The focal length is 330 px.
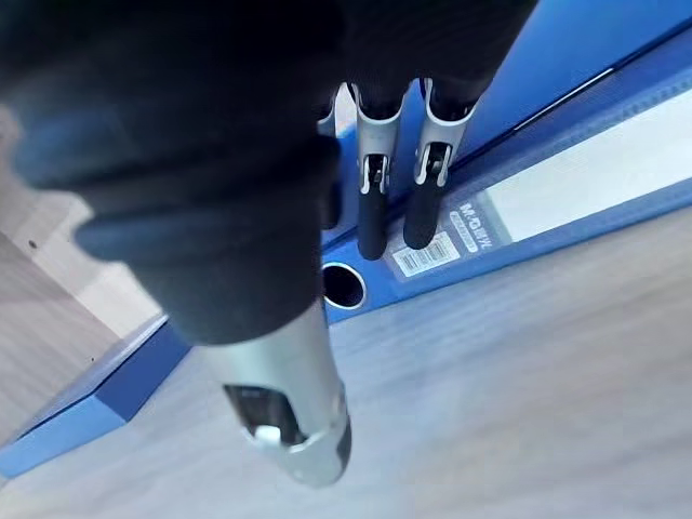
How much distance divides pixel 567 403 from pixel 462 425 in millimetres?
28

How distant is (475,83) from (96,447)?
39.2 cm

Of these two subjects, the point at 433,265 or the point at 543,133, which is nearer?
the point at 543,133

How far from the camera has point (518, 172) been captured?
13.5 cm

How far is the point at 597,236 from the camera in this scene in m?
0.134

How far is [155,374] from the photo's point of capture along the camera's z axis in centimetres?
33.9

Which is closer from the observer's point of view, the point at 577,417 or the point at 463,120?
the point at 577,417

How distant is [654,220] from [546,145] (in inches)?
1.94

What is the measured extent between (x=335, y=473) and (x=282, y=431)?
2.4 centimetres

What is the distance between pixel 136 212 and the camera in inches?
1.87

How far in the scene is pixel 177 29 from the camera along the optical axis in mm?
40

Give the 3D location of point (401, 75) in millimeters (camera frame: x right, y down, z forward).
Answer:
(15, -43, 72)

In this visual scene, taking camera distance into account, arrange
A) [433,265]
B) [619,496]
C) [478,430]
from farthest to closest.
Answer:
[433,265] > [478,430] > [619,496]

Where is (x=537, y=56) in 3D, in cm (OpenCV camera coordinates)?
(7.8, -8.3, 12.4)

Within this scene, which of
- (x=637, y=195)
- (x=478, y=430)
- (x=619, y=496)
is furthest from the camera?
(x=637, y=195)

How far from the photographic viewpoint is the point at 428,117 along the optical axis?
111mm

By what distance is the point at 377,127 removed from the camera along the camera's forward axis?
0.386 ft

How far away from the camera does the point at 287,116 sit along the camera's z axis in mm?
50

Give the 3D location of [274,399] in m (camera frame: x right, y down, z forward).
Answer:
(-0.012, 0.025, 0.063)

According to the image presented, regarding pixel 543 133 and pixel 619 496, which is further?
pixel 543 133

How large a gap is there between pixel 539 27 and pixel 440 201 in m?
0.071

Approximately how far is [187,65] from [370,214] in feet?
0.373

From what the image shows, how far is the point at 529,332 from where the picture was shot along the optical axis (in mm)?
113
